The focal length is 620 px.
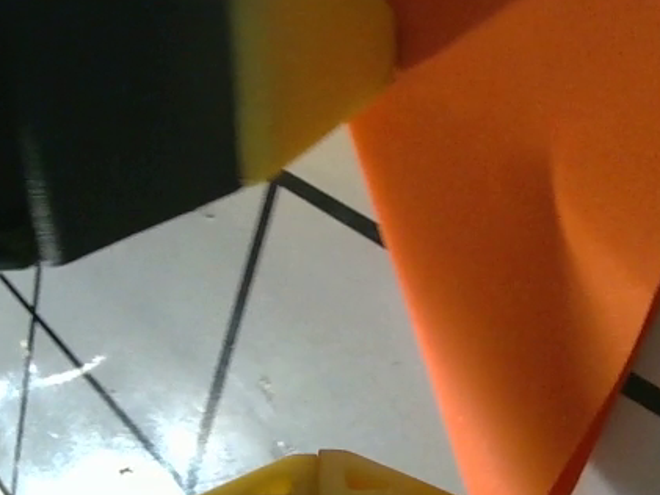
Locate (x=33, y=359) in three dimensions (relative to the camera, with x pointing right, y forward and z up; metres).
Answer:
(-0.116, 0.235, -0.044)

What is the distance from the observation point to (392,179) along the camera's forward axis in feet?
0.391

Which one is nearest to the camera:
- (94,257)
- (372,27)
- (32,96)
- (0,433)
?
(32,96)

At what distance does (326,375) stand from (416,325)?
28 mm

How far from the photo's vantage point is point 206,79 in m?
0.088

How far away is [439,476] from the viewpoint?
12.2 centimetres

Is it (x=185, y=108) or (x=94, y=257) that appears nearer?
(x=185, y=108)

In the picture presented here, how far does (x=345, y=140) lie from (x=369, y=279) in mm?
29

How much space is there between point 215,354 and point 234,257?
0.093 ft

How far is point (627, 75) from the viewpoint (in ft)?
0.301

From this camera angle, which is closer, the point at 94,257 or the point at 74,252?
the point at 74,252

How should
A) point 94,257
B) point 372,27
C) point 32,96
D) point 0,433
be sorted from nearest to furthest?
point 32,96 → point 372,27 → point 94,257 → point 0,433

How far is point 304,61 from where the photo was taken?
0.312 feet

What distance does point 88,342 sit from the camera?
0.206 metres

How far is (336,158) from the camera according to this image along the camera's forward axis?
129 mm

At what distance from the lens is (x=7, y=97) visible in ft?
0.286

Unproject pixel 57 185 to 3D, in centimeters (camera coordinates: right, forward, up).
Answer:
(-4.1, 9.1, 0.9)

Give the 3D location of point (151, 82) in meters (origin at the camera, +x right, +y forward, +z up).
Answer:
(-0.025, 0.086, 0.023)

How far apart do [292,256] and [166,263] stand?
0.159ft

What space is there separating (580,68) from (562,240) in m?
0.027

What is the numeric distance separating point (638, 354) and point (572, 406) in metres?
0.014

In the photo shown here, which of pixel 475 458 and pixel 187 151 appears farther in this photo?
pixel 475 458

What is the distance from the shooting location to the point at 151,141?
90 mm
